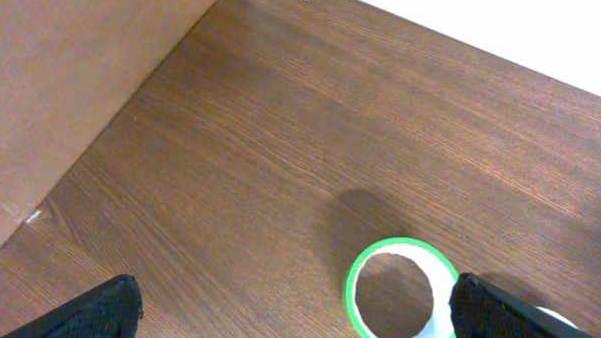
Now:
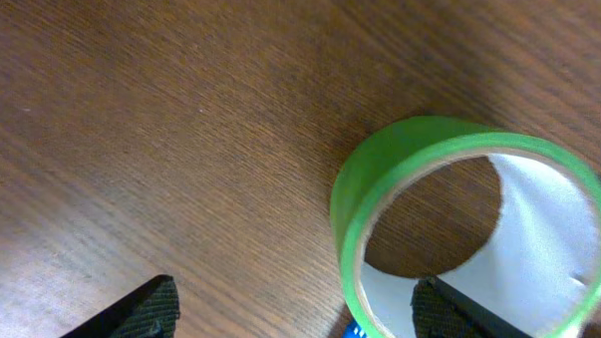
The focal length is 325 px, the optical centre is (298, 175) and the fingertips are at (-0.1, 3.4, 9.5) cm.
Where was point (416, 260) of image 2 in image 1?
[393, 328]
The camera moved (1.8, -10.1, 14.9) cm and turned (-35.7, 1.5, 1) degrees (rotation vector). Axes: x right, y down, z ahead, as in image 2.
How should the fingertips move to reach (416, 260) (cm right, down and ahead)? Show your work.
Match in image 1: (393, 328)
Lens distortion: small
With the camera's turn undone = (393, 328) rotated by (35.7, -1.5, -1) degrees = (377, 113)
Disparity in y = 113 − 260 = -147 px
Pixels from centre = 113 − 175 = -62 px
Depth = (focal length × move down − pixels from centre × move ahead) / disparity = (325 × (-10.1) − (-62) × 14.9) / (-147) = (-3282.5 − (-923.8)) / (-147) = -2358.7 / (-147) = 16.0 cm
Right of the camera = (x − centre x) × depth / focal length = (416 − 298) × 16.0 / 325 = 5.8 cm
Down from the camera = (y − centre y) × depth / focal length = (260 − 175) × 16.0 / 325 = 4.2 cm
Offset = (right, down, depth) − fingertips = (5.8, 4.2, 16.0) − (-0.1, 3.4, 9.5) = (5.9, 0.8, 6.5) cm
Would the fingertips close on that exact spot? no
